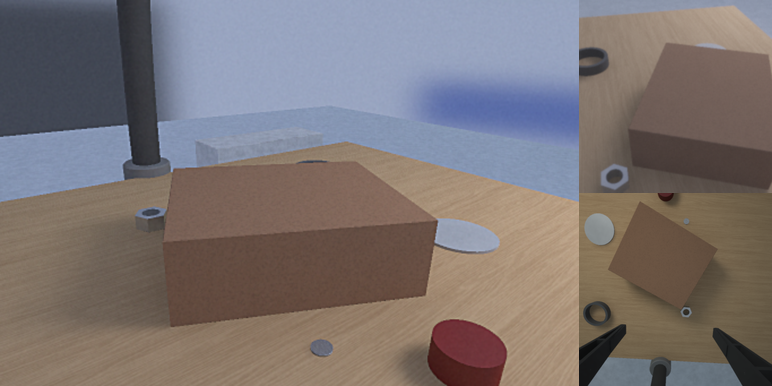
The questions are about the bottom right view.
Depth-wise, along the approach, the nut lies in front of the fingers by 34 cm.
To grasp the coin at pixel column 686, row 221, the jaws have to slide right.
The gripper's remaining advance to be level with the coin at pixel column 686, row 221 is 35 cm.
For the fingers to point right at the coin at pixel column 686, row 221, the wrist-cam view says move up.
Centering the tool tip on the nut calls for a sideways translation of 6 cm right.
